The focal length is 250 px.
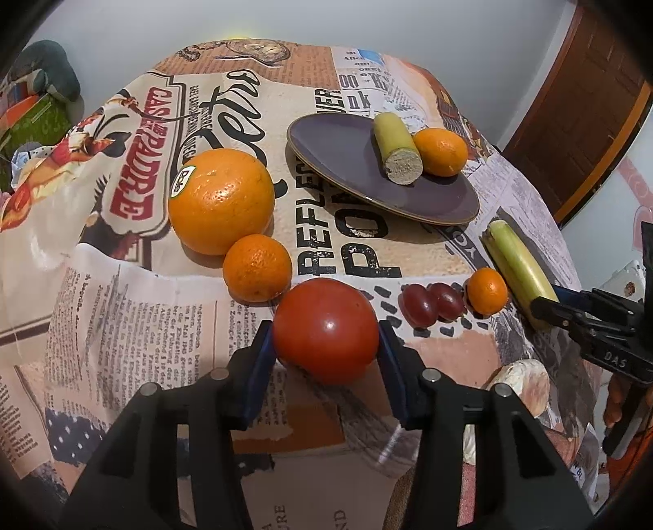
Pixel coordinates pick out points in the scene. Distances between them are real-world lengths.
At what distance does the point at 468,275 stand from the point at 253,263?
154mm

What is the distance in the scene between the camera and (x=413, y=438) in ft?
0.329

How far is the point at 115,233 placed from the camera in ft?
0.403

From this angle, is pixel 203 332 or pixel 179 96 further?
pixel 179 96

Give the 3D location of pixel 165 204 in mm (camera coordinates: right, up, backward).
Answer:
(-120, 43, -155)

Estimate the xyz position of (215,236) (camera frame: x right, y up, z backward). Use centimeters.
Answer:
(-5.8, 1.4, -12.1)

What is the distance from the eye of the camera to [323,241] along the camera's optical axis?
16.2cm

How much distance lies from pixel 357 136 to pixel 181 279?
0.714ft

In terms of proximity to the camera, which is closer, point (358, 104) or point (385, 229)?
point (385, 229)

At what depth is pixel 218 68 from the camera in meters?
0.274

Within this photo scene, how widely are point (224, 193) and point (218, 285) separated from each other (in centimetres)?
5.3

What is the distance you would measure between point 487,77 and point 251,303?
1.935 metres

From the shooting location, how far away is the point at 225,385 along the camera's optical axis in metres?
0.068

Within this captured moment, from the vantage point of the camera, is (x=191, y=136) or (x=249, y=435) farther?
(x=191, y=136)

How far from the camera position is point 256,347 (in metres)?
0.090

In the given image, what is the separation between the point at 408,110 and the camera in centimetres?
32.3

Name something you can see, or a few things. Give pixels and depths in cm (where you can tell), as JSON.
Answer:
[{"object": "wooden door", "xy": [579, 114]}, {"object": "red tomato", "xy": [325, 336], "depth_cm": 8.9}, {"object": "tiny orange", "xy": [486, 292], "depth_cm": 14.2}, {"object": "purple plate", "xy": [338, 157], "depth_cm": 21.1}, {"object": "printed tablecloth", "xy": [122, 318], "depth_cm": 10.3}]

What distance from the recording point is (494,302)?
0.461 ft
